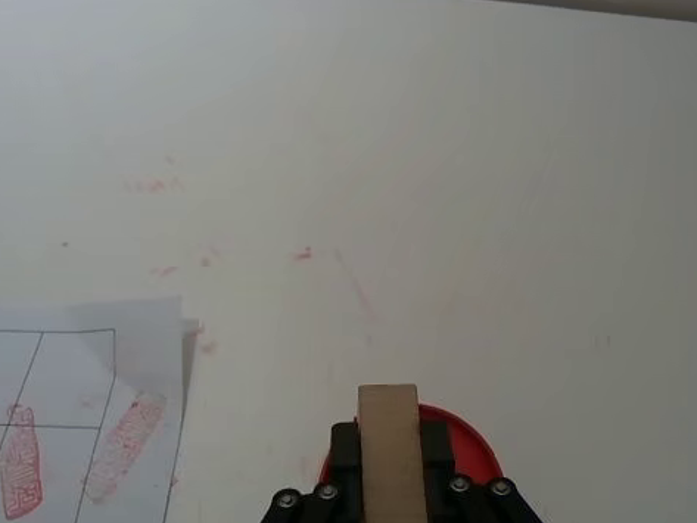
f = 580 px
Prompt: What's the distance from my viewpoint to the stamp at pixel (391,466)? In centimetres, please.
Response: I'd say 15.4 cm.

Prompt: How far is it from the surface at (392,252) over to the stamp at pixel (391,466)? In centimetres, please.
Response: roughly 13.2 cm

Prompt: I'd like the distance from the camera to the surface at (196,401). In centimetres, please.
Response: 22.4 cm or so.

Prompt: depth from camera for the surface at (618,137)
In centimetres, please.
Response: Approximately 32.1 cm.

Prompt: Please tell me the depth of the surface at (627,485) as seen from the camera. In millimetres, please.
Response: Roughly 211 mm from the viewpoint.

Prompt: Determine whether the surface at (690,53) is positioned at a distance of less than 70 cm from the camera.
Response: Yes

